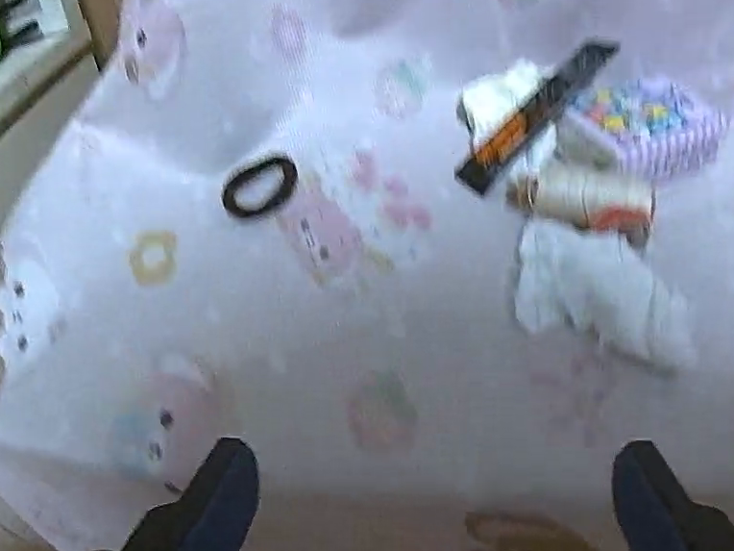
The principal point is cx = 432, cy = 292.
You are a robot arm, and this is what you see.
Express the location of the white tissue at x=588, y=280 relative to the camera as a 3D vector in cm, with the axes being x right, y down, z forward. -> (5.3, -0.4, 19.5)
